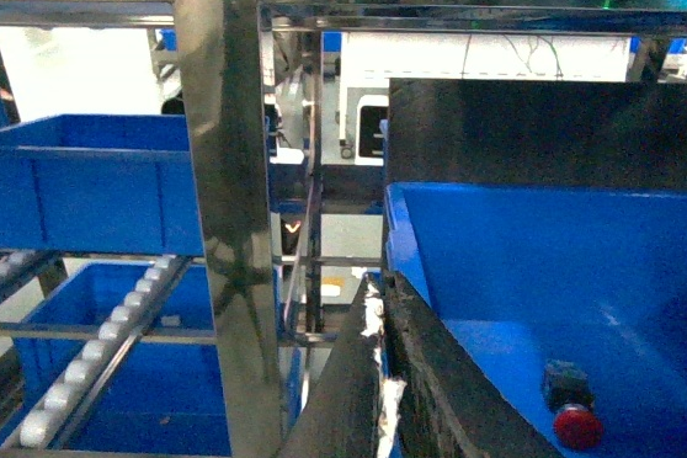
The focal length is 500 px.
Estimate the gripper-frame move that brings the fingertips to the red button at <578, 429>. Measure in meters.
Move 0.194 meters right, 0.321 meters down and 0.172 meters forward.

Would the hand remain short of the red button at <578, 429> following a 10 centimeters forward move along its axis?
yes

